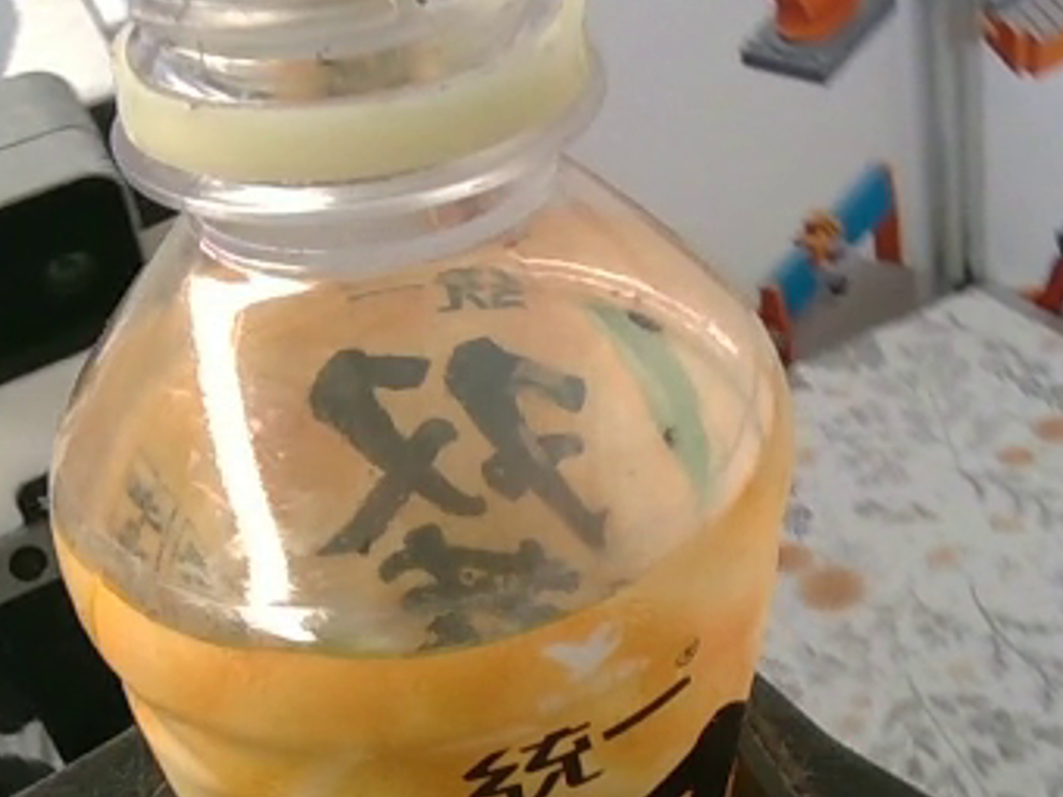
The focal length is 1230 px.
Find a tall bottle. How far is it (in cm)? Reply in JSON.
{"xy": [423, 470], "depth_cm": 7.7}
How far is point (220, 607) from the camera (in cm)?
7.8
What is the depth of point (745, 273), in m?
0.963
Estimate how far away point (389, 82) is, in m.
0.073
